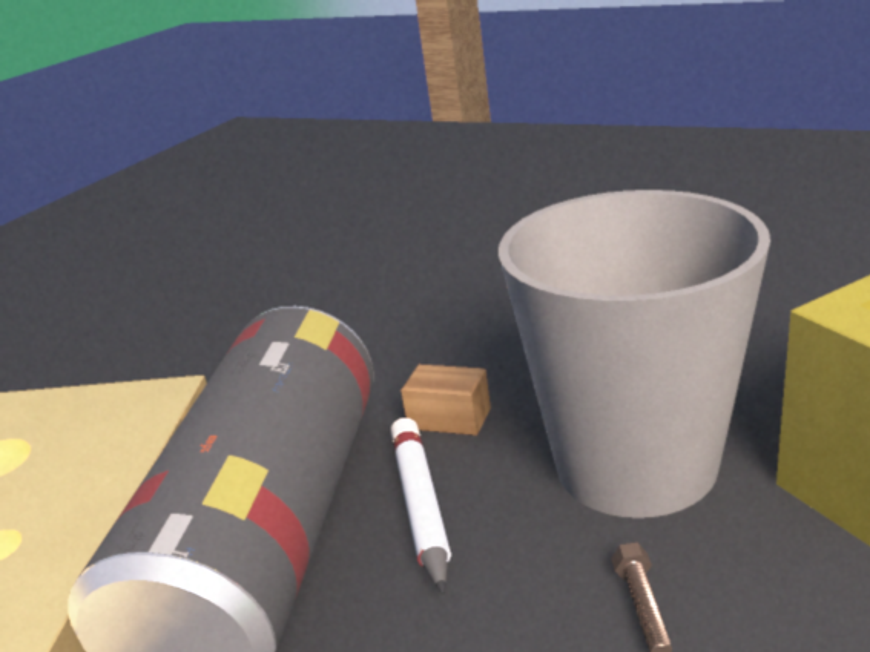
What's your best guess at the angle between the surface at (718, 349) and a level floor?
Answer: 82 degrees
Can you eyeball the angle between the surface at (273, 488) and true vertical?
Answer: 39 degrees
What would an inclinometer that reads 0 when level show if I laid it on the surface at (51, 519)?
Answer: 0 degrees
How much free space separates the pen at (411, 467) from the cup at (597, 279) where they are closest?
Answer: 4.2 centimeters
